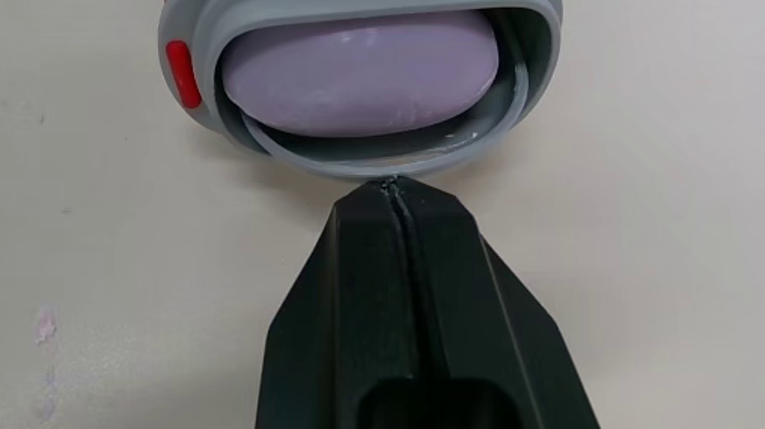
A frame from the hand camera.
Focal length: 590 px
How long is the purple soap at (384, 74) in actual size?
In the real world, the longest dimension of the purple soap at (384, 74) is about 4.9 centimetres.
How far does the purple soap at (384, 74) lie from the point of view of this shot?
The distance between the lens and the purple soap at (384, 74) is 10.1 centimetres.
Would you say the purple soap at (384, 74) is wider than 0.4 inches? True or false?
True
